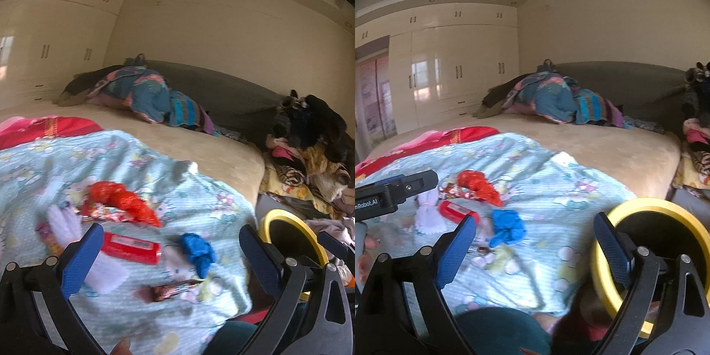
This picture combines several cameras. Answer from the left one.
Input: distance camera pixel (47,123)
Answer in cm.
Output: ~48.3 cm
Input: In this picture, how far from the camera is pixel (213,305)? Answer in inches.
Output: ~7.3 in
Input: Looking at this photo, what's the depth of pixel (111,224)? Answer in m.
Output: ~0.258 m
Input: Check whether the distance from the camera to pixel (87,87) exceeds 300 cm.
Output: No
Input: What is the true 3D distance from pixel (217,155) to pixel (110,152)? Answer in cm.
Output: ~52.8 cm
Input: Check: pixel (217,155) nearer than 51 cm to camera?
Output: No
